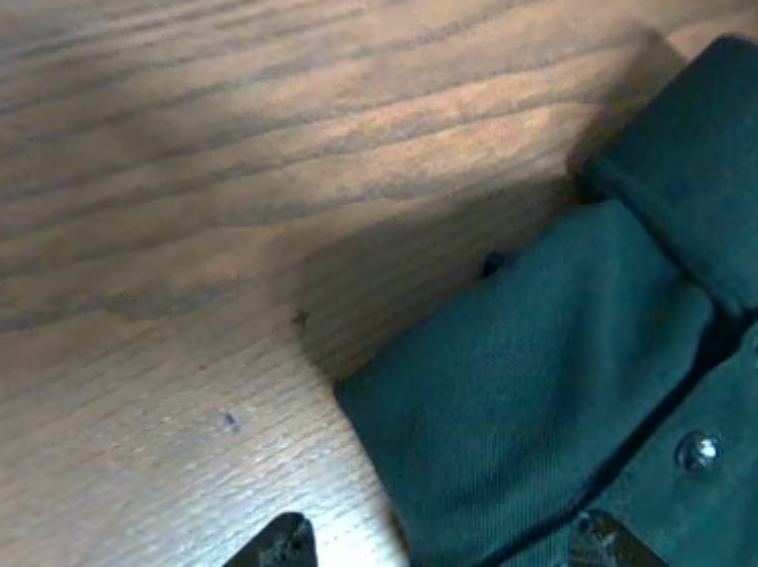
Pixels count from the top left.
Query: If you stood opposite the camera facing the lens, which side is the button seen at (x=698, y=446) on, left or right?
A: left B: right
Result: A
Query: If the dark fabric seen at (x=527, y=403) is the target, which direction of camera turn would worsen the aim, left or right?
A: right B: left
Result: B
